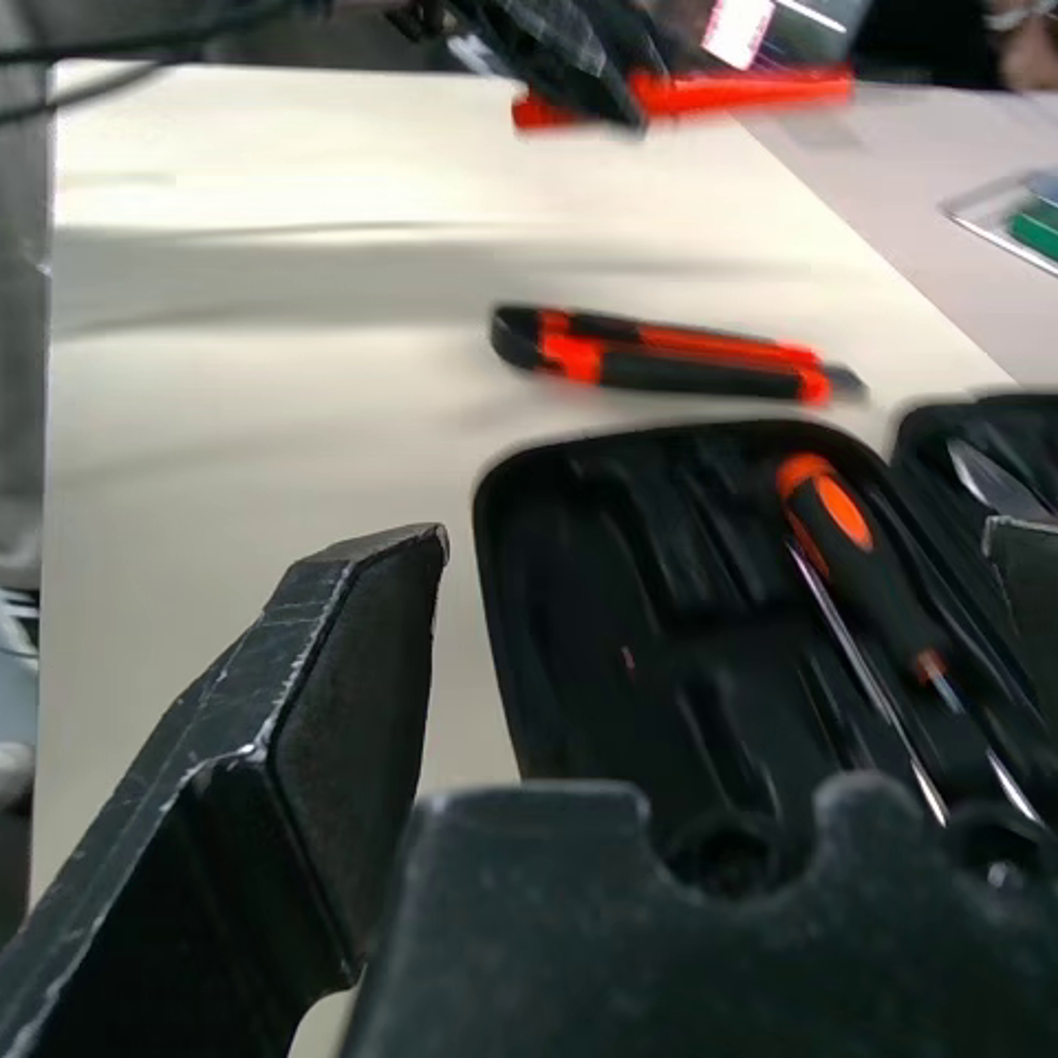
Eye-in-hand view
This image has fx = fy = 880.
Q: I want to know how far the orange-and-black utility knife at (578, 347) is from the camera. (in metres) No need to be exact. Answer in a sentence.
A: The distance between the lens and the orange-and-black utility knife at (578, 347) is 0.34 m.
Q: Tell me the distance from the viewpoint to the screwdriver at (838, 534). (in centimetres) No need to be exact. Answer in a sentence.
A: The depth of the screwdriver at (838, 534) is 27 cm.
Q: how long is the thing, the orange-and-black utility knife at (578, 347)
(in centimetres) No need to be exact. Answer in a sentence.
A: The real-world length of the orange-and-black utility knife at (578, 347) comes to approximately 16 cm.
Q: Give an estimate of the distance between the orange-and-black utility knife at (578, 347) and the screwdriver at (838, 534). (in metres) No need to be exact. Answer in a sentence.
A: Going straight from the orange-and-black utility knife at (578, 347) to the screwdriver at (838, 534) covers 0.13 m.
